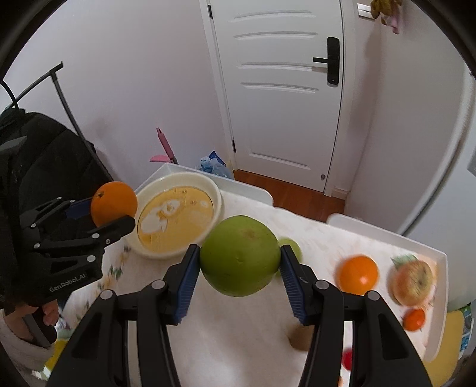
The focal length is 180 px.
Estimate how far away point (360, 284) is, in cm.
17.6
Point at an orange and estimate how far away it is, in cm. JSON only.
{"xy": [114, 200], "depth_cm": 15.2}
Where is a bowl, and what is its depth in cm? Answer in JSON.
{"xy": [182, 179], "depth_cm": 38.3}
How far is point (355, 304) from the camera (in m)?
0.060
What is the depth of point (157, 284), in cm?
7.1
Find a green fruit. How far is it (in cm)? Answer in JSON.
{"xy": [240, 254], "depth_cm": 9.5}
